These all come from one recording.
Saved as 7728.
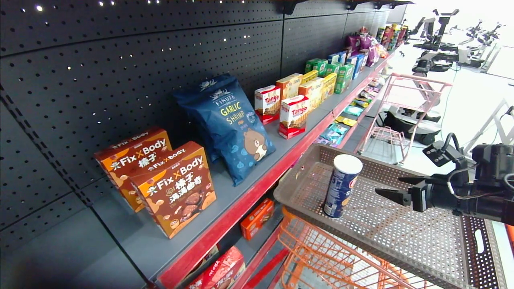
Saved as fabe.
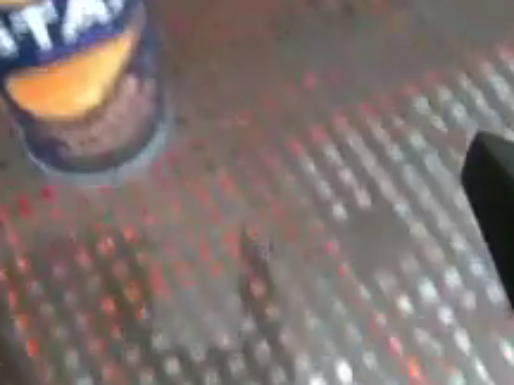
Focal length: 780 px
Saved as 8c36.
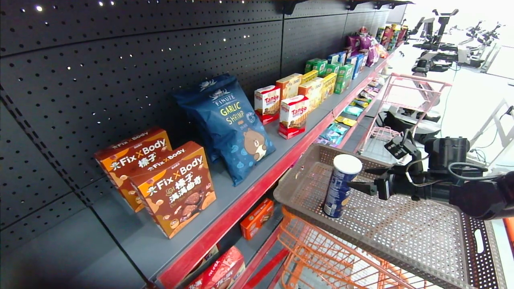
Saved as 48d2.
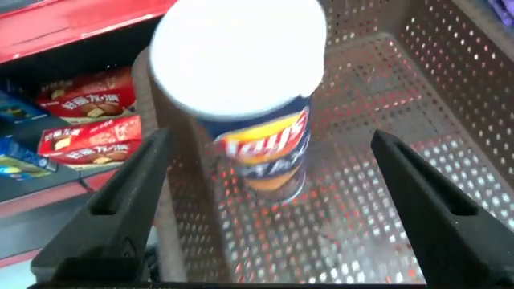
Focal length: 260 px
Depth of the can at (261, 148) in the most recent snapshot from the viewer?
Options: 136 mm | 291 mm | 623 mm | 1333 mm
136 mm
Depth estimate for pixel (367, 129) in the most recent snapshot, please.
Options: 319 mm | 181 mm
319 mm
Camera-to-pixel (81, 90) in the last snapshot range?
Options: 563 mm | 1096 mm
563 mm
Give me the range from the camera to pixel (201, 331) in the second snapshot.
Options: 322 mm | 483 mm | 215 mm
322 mm
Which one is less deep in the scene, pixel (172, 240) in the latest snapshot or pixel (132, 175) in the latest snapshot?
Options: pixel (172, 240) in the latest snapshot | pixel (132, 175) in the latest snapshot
pixel (132, 175) in the latest snapshot
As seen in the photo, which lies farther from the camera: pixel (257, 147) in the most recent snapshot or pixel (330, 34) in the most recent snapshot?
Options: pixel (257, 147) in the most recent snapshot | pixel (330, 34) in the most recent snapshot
pixel (330, 34) in the most recent snapshot
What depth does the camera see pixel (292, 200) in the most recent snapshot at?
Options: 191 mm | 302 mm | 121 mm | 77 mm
302 mm
